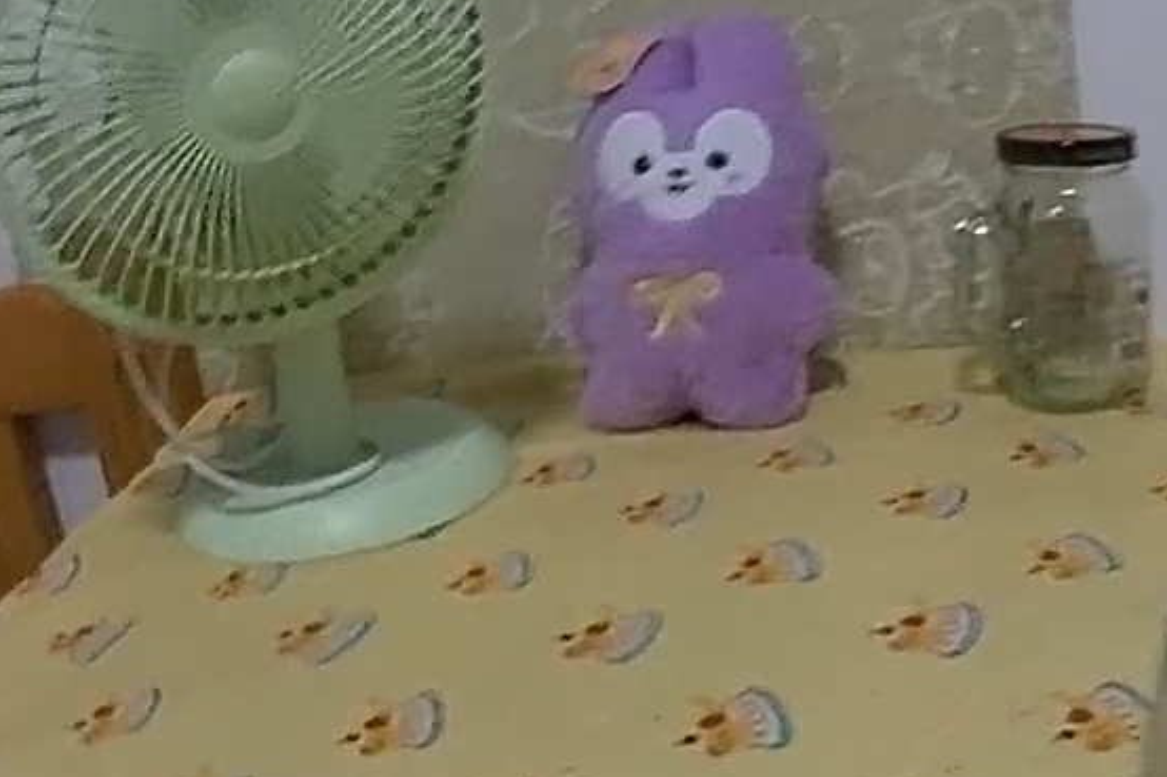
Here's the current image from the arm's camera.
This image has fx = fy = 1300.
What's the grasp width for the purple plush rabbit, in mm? 120 mm
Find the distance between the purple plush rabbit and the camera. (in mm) 646 mm
